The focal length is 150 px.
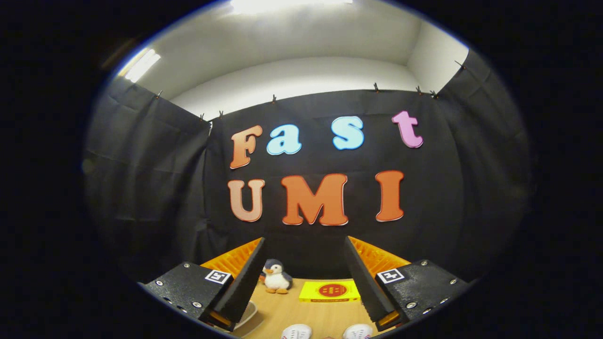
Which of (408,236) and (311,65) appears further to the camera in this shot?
(311,65)

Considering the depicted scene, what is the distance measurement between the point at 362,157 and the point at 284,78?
4.986ft

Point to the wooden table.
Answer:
(325,316)

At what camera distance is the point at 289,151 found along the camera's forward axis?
0.930 m

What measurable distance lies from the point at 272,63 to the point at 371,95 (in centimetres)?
175.4

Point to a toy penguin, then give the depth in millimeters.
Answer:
(276, 278), 532 millimeters

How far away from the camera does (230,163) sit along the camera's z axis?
1.078 metres

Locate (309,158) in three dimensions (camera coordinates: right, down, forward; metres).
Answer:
(0.021, -0.109, 0.877)

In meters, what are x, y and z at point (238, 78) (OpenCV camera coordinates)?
(-0.986, -1.631, 1.669)

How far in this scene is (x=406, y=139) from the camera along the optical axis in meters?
0.718

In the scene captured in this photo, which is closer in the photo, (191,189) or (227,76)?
(191,189)

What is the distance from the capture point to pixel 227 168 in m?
1.078

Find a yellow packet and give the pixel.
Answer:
(329, 291)

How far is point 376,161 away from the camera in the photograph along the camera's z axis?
2.489ft

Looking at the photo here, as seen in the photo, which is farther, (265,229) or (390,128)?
(265,229)

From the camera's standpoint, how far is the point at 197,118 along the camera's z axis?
117.1cm

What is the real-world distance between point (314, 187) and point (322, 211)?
0.514 ft

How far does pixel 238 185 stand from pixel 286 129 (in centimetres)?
54.5

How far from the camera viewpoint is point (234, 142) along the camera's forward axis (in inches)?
43.89

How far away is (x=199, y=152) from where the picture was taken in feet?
3.756
